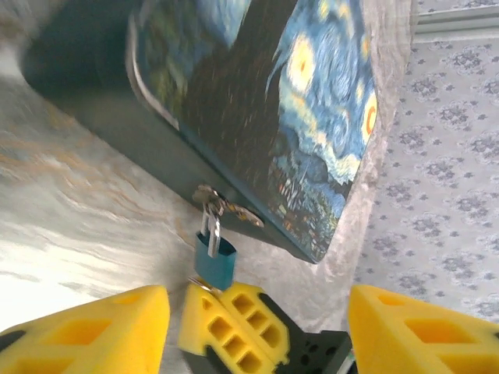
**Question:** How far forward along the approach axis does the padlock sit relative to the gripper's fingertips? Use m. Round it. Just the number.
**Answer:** 0.05

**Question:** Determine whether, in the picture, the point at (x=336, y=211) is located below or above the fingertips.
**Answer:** above

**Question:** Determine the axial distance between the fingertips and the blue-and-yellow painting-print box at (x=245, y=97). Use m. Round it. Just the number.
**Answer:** 0.03

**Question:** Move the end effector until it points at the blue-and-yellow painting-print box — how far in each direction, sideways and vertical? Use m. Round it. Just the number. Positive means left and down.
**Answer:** +0.00, -0.05

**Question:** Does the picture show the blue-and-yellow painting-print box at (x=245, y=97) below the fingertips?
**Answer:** no

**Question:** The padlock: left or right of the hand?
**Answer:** left

